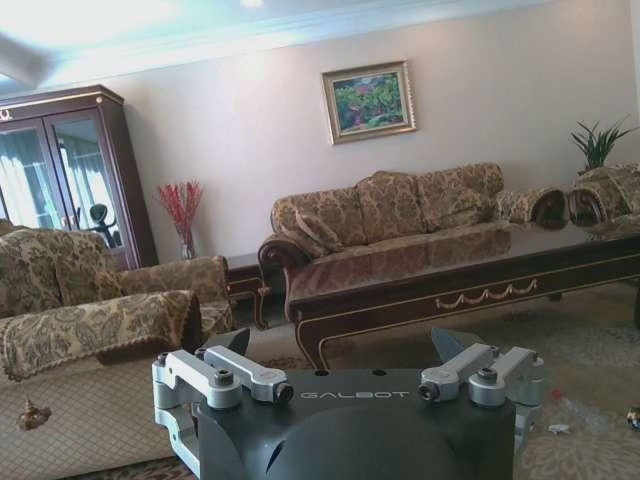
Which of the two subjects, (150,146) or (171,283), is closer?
(171,283)

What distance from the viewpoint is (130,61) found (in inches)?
135.78

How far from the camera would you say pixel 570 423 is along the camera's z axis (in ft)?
4.345

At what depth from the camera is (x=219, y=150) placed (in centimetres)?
357.3

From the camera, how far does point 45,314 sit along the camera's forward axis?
1.318 metres

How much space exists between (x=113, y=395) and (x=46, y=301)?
20.10 inches

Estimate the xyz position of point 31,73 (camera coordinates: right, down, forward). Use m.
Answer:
(-2.504, -1.485, 3.373)

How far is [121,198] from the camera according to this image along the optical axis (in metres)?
3.162

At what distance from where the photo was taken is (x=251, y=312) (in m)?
3.474

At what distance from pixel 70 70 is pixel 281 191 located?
83.53 inches

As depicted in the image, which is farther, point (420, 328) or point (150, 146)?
point (150, 146)

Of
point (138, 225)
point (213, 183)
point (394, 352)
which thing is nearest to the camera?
point (394, 352)

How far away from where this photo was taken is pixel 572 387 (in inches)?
59.96

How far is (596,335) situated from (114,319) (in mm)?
2130

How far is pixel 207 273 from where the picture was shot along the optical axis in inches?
87.62

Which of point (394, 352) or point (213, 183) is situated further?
point (213, 183)

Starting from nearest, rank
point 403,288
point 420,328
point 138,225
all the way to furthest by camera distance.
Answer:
point 403,288
point 420,328
point 138,225

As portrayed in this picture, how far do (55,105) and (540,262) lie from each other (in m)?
3.499

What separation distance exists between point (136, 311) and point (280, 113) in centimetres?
269.4

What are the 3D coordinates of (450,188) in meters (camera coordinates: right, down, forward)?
(1.098, -0.484, 3.347)

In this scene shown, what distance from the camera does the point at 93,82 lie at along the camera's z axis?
3.429m

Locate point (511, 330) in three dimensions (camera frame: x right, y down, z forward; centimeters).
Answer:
(104.1, 46.7, 214.6)

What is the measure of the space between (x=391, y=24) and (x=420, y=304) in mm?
2934
